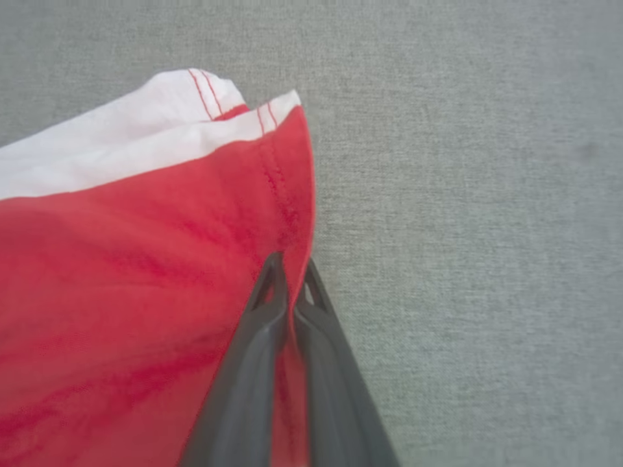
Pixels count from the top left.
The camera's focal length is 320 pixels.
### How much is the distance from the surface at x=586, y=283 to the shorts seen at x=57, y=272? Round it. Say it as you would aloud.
twenty-two centimetres

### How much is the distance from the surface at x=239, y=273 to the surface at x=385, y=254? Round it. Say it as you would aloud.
six centimetres

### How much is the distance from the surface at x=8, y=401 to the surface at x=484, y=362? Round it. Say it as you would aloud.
eighteen centimetres

